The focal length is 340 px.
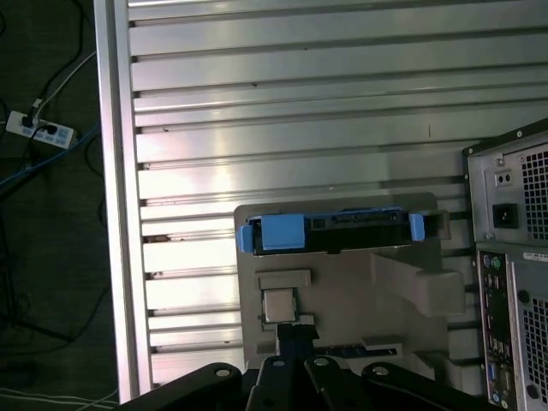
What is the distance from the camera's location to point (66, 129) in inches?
47.02

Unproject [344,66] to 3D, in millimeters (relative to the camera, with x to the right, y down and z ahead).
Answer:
(80, -158, 374)

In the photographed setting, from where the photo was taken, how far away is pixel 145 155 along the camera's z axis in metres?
0.37

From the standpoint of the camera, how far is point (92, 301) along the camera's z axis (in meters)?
1.19

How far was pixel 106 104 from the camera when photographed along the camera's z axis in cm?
37.1

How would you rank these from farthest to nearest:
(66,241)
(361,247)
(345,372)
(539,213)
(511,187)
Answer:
1. (66,241)
2. (511,187)
3. (539,213)
4. (361,247)
5. (345,372)

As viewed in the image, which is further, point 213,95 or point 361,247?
point 213,95

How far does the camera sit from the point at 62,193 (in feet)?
3.93

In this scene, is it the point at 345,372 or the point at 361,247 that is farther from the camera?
the point at 361,247

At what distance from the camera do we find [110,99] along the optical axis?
370 mm

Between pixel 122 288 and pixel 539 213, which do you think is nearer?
pixel 539 213

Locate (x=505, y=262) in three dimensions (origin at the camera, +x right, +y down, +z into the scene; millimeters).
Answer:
(216, 49, 311)

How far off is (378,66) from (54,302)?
1300 millimetres

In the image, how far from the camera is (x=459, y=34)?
14.83 inches

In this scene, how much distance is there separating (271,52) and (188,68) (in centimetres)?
9.3

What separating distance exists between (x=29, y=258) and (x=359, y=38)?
51.42 inches

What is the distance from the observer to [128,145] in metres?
0.37

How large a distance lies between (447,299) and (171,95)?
1.083 ft

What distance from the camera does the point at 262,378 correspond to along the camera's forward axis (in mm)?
101

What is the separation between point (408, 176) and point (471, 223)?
0.282 feet

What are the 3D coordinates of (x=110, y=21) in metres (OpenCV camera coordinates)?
(-0.179, -0.209, 0.374)

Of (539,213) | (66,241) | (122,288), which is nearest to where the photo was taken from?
(539,213)

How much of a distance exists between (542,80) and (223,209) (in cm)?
38.1
